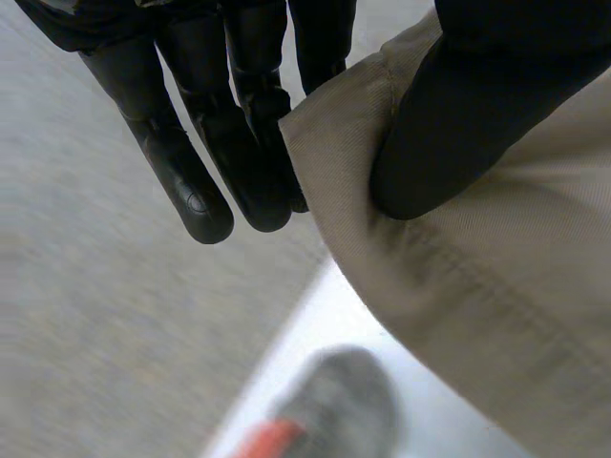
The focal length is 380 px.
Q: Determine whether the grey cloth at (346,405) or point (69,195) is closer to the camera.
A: grey cloth at (346,405)
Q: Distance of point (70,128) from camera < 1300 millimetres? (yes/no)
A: yes
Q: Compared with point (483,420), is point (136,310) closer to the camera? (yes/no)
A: no
